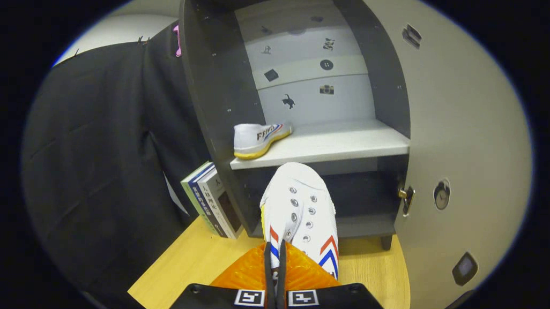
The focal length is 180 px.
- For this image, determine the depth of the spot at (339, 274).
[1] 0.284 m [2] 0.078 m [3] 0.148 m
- 1
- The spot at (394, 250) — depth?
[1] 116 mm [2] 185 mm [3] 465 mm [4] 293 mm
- 4
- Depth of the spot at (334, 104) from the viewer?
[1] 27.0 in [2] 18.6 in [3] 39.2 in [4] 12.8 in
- 2
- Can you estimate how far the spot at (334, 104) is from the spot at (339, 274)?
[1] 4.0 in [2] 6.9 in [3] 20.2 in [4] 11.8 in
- 3
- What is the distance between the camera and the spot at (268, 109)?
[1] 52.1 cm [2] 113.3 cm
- 1
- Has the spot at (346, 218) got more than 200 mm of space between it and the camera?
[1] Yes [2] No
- 1
